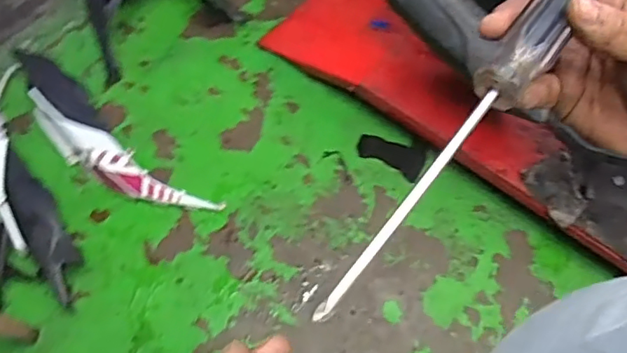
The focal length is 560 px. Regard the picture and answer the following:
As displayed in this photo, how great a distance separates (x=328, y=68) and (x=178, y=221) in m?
0.603

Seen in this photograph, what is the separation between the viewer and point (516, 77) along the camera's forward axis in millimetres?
267

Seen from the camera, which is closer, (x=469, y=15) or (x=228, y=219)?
(x=469, y=15)

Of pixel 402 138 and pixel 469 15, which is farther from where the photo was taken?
pixel 402 138

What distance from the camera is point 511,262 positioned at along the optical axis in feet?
4.678

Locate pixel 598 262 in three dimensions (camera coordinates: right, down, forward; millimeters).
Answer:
(709, 215, 1357)

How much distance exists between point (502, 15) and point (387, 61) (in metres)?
1.286

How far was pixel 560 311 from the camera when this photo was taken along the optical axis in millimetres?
349

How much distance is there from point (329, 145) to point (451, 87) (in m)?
0.405

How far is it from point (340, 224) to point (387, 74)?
43.4cm

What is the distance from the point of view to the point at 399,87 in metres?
1.531

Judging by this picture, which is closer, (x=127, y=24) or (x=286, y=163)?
(x=286, y=163)

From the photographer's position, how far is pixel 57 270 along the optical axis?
1.427 m

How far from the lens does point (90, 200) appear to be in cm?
167.3

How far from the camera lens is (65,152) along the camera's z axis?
5.590 ft

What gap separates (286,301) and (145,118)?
74.0 centimetres

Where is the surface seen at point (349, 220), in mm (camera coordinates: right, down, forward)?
(101, 119, 1539)

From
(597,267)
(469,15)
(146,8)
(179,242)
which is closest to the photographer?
(469,15)

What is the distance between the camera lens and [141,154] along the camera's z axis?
1687 millimetres

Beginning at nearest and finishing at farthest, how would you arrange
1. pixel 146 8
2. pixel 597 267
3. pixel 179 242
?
1. pixel 597 267
2. pixel 179 242
3. pixel 146 8

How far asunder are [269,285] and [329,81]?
2.013ft

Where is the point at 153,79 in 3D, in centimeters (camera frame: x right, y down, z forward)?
(-50.9, -31.0, 183.7)

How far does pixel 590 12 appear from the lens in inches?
10.68
